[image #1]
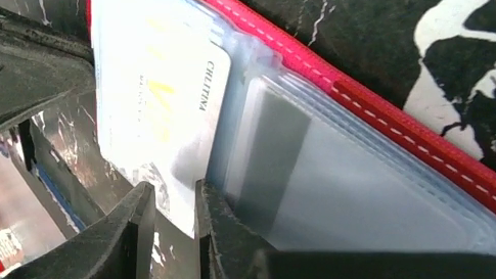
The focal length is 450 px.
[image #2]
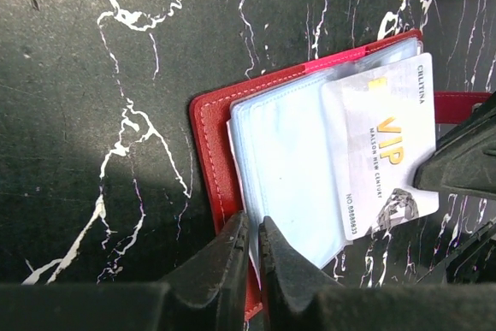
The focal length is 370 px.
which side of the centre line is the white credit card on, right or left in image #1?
left
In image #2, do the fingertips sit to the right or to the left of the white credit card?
left
